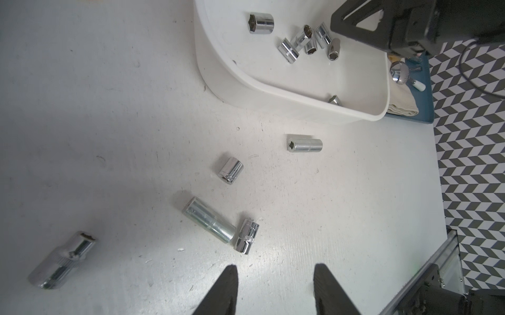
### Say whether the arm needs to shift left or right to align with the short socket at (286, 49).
right

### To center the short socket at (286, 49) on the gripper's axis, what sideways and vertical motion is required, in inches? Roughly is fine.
1 inch right / 4 inches up

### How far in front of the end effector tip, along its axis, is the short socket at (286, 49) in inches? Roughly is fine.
8 inches

